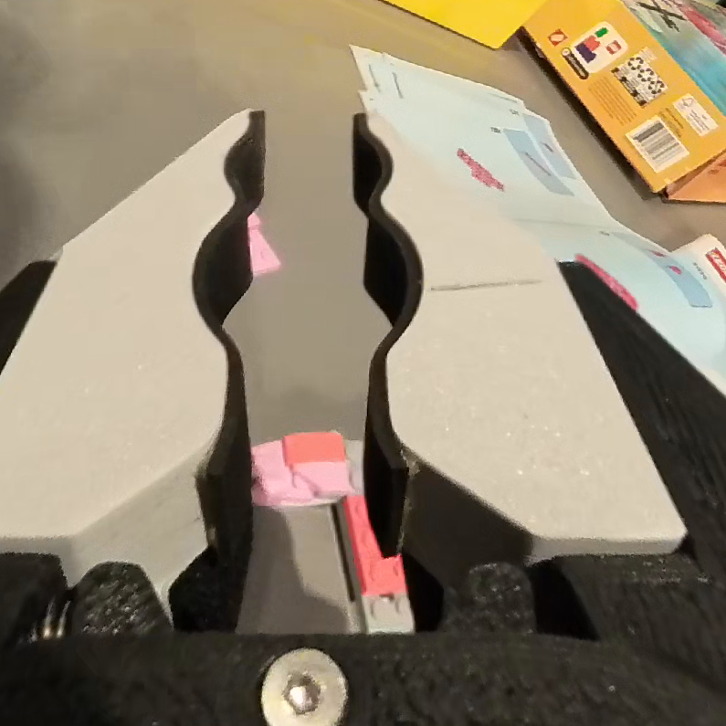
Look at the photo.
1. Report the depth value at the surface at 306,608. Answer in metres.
0.207 m.
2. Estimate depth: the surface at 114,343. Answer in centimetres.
8.3 cm.
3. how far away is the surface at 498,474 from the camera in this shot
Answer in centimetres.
7.5 cm.
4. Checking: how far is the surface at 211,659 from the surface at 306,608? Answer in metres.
0.153 m.
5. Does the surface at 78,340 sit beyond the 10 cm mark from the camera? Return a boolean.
False
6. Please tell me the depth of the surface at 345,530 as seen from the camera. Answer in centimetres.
22.3 cm.
